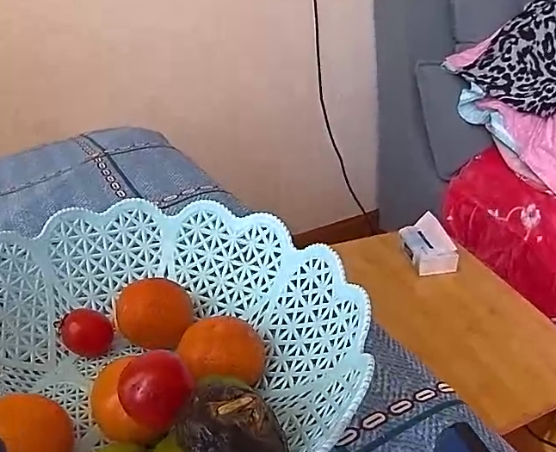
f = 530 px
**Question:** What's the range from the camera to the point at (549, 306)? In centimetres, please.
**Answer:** around 111.1 centimetres

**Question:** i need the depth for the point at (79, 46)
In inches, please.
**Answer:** around 44.4 inches

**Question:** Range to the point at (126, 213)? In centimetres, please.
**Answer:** around 29.6 centimetres

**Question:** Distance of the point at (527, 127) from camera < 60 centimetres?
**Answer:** no

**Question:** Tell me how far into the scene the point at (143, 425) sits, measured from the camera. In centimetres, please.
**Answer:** around 17.4 centimetres

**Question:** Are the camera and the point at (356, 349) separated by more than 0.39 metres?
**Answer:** no

